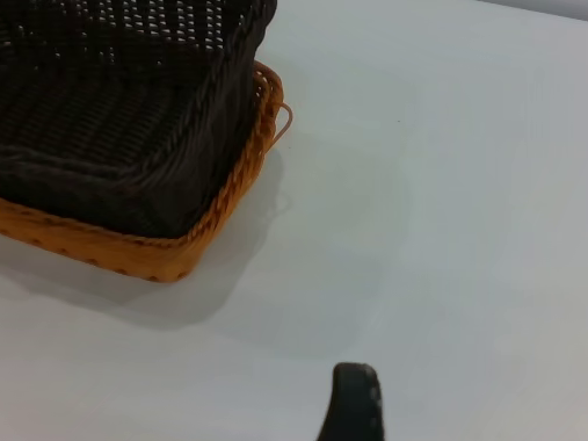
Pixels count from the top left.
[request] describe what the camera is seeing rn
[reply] A black woven basket sits in or on a brown woven one on a plain white surface, with a dark gripper tip poking in at the bottom.
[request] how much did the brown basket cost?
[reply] Can't tell the price from a photo.
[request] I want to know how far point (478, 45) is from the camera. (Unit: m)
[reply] 0.727m.
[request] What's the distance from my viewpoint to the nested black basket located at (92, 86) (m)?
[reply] 0.639m.
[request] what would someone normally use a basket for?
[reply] holding or carrying things
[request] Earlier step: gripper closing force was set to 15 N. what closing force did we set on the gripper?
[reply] It was set to 15 N.
